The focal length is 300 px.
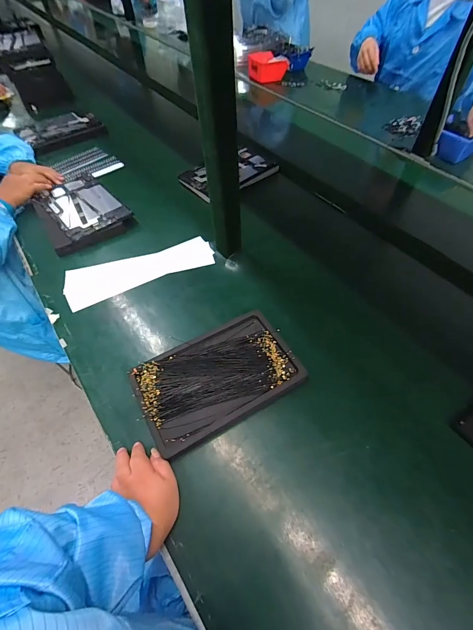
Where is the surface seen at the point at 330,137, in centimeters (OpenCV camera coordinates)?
(54.1, -100.7, 174.5)

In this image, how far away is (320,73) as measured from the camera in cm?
142.5

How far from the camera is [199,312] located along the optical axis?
57.6cm

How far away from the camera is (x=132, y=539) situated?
0.289m

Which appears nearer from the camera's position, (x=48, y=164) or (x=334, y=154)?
(x=48, y=164)

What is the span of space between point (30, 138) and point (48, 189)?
332mm

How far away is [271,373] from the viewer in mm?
462

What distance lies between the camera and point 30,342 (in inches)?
35.97

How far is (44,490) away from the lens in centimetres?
104.9

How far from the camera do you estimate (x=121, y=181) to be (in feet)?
2.730

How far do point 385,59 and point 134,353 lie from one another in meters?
1.587

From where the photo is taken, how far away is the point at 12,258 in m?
0.784

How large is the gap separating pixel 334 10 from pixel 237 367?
7.693ft

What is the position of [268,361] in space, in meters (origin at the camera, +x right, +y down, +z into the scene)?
(0.052, 0.077, 0.470)

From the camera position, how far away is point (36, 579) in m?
0.194

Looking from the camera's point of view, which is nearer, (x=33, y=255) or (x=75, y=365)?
(x=75, y=365)

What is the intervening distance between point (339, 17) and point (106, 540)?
8.409 ft

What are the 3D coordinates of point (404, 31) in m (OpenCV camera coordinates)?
(0.639, -1.071, 1.172)

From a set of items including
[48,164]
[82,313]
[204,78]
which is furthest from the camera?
[48,164]

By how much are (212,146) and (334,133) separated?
5.202 feet

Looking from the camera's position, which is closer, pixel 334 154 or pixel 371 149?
pixel 371 149

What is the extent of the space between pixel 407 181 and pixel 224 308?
821 millimetres

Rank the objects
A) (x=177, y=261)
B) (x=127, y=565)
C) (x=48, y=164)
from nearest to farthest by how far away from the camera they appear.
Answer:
(x=127, y=565)
(x=177, y=261)
(x=48, y=164)
